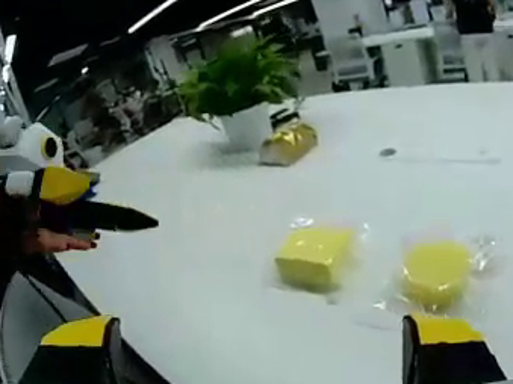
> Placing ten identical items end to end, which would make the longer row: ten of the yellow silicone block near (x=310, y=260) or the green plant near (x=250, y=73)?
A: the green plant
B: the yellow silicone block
A
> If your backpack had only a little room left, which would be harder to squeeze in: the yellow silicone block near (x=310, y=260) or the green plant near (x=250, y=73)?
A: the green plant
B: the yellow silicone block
A
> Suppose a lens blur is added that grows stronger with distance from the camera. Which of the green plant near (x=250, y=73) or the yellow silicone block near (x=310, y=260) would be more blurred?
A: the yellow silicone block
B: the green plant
B
